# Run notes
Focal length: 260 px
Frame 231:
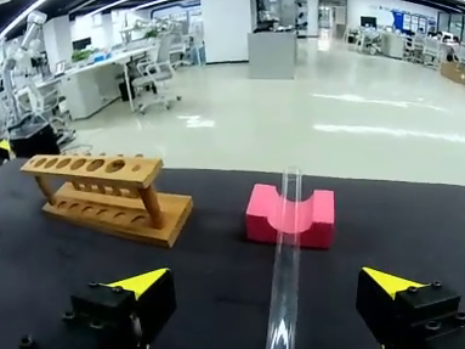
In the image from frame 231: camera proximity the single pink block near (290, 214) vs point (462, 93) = The single pink block near (290, 214)
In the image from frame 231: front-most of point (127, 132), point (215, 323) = Point (215, 323)
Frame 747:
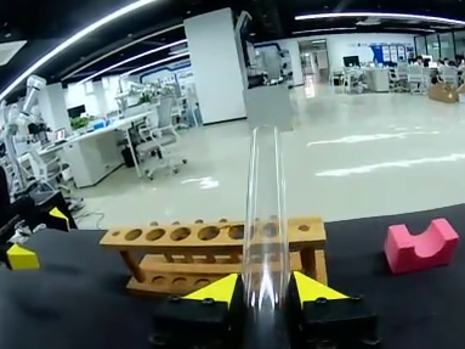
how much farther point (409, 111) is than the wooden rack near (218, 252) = 12 feet
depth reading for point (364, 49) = 17 feet
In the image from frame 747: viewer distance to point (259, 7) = 14 feet
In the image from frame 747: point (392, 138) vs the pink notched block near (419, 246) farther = Point (392, 138)
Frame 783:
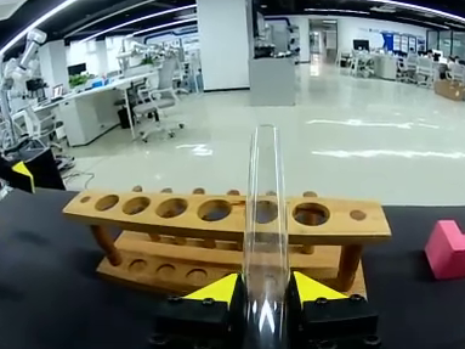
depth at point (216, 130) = 10 feet
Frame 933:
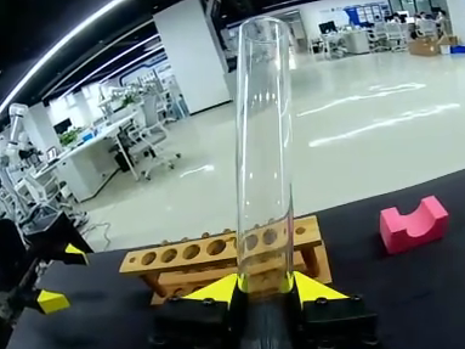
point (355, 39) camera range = 17 feet
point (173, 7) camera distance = 14 feet
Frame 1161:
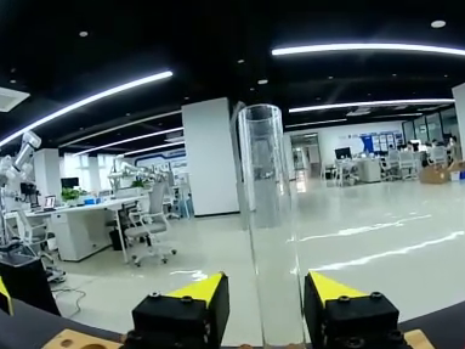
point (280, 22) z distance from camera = 9 feet
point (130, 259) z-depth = 10 feet
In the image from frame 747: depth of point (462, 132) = 9 feet
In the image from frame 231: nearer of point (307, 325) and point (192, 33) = Point (307, 325)
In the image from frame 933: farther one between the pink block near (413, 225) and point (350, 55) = Point (350, 55)
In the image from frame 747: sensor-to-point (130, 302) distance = 1 foot
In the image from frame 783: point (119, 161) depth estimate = 9 feet
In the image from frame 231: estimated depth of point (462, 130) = 7 feet
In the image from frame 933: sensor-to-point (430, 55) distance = 13 feet
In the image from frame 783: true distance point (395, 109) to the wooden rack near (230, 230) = 14 feet
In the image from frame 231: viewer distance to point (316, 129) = 7 feet
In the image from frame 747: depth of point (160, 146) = 10 feet
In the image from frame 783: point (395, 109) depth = 11 feet
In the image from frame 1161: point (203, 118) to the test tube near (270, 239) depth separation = 16 feet
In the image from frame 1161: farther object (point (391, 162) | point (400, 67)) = Point (391, 162)
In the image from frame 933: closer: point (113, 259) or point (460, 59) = Point (113, 259)
